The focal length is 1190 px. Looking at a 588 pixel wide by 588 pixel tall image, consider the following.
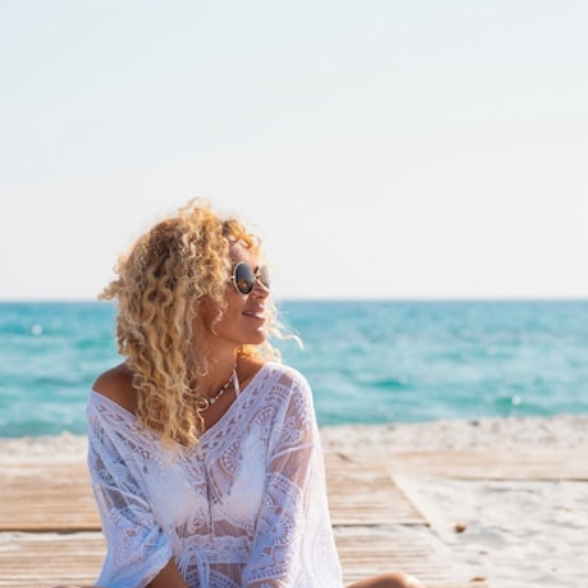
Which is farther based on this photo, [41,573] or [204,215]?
[41,573]

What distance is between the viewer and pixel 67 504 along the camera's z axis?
7.67 m

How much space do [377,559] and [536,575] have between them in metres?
0.82

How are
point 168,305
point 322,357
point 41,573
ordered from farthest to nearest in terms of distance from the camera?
point 322,357 → point 41,573 → point 168,305

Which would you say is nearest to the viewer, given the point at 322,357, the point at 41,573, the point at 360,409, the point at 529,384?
the point at 41,573

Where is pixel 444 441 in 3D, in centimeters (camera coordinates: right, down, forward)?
(177, 174, 1397)

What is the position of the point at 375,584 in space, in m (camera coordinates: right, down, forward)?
(0.23, 0.81, 3.29)

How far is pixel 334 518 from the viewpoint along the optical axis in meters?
7.06

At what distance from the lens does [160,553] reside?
3388 millimetres

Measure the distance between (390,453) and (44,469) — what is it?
3.19 m

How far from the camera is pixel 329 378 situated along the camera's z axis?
29.3m

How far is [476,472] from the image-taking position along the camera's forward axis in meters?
9.32

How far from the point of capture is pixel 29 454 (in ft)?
44.1

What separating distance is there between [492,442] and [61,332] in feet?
135

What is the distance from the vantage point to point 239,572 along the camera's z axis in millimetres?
3535

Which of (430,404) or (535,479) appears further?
(430,404)

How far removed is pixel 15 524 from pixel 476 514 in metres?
2.92

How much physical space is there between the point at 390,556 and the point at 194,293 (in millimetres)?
3095

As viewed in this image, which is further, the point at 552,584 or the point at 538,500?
the point at 538,500

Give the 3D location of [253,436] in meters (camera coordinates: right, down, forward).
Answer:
(-0.12, 0.42, 3.54)

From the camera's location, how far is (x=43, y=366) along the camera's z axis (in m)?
32.3

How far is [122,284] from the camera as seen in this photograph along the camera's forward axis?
11.8 ft

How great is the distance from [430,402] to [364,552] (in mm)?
17478
